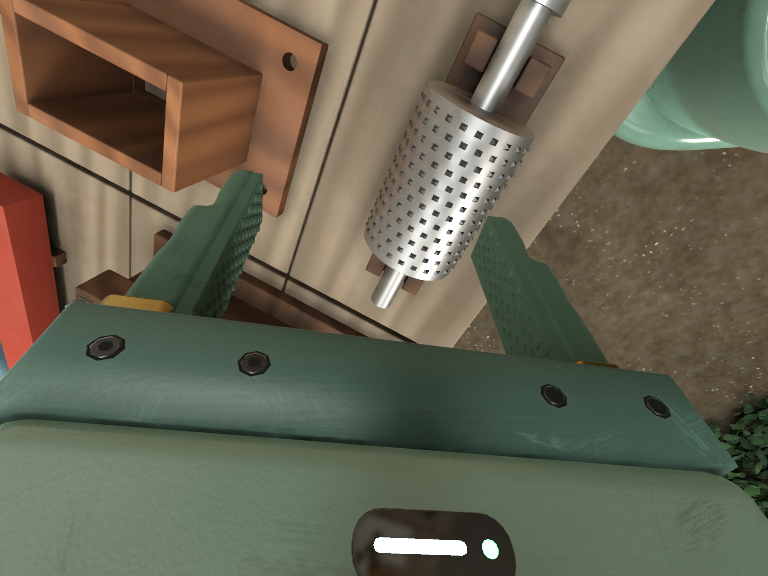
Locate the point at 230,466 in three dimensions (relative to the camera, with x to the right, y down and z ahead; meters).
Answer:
(-0.018, 0.021, 0.046)

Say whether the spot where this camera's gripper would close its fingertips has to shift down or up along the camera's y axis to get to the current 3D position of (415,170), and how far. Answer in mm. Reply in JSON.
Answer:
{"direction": "up", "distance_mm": 28}

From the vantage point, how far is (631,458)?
0.198ft

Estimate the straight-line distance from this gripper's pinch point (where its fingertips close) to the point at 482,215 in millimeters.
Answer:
70

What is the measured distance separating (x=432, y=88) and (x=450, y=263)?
0.285 ft

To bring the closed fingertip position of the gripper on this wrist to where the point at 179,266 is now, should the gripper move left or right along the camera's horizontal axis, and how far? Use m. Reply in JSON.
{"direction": "left", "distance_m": 0.044}

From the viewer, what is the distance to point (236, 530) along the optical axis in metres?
0.041

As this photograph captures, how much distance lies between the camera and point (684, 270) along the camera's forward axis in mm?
955

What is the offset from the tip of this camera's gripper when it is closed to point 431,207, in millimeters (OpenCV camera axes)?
(26, -11, 34)

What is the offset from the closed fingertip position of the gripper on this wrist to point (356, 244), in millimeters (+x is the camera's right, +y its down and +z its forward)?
(-17, -5, 135)

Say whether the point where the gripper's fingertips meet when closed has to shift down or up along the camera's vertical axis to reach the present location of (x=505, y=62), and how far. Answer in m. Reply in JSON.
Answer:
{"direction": "up", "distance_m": 0.069}

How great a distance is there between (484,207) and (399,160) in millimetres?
48

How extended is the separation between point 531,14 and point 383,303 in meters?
0.163

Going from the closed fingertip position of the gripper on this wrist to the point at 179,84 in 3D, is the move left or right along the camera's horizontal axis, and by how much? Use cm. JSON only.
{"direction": "left", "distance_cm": 8.9}

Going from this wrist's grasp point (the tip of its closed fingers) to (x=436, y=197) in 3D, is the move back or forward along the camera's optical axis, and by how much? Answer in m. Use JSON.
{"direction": "forward", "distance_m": 0.031}

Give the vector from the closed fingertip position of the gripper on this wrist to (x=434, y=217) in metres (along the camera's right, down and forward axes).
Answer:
(0.028, -0.007, 0.037)

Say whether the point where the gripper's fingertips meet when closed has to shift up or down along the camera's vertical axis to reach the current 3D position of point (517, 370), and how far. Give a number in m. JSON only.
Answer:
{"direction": "down", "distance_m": 0.042}

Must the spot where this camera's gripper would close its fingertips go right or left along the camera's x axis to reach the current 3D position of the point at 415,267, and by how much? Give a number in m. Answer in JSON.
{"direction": "right", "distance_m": 0.020}

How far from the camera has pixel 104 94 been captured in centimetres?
24.2

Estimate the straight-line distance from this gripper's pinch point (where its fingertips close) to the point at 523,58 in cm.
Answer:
9.5
